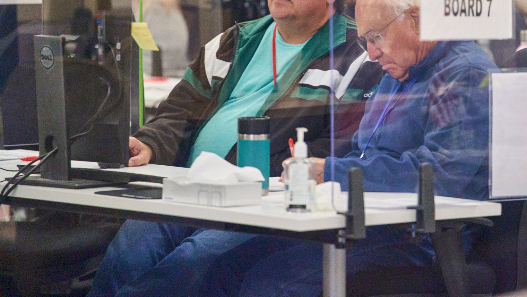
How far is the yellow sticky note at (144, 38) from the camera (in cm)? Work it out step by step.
Endpoints: (131, 22), (158, 50)
Real span ≈ 8.8 cm
Apparent span = sqrt((158 - 131)^2 + (50 - 22)^2) = 39 px
Focal length ≈ 4170 px
Depth = focal length * real span / apparent span = 4170 * 8.8 / 39 = 940.9 cm
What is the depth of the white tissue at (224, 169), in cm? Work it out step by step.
Endpoints: (192, 163), (264, 178)
Real span ≈ 15.9 cm
Apparent span = sqrt((264 - 192)^2 + (178 - 163)^2) = 74 px
Depth = focal length * real span / apparent span = 4170 * 15.9 / 74 = 896.0 cm
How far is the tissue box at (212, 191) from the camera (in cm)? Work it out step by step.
Endpoints: (162, 188), (261, 195)
Real span ≈ 21.1 cm
Apparent span = sqrt((261 - 162)^2 + (195 - 188)^2) = 99 px
Depth = focal length * real span / apparent span = 4170 * 21.1 / 99 = 888.8 cm
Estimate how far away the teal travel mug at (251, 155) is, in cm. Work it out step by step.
Endpoints: (263, 116), (263, 194)
Real span ≈ 16.9 cm
Apparent span = 194 - 116 = 78 px
Depth = focal length * real span / apparent span = 4170 * 16.9 / 78 = 903.5 cm
